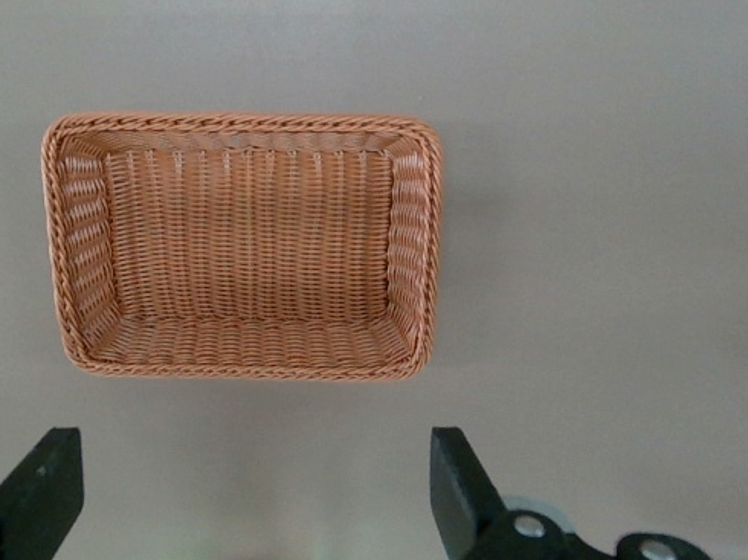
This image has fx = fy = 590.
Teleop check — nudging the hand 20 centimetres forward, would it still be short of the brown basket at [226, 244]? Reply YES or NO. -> YES
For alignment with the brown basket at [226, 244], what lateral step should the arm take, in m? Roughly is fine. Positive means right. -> -0.06
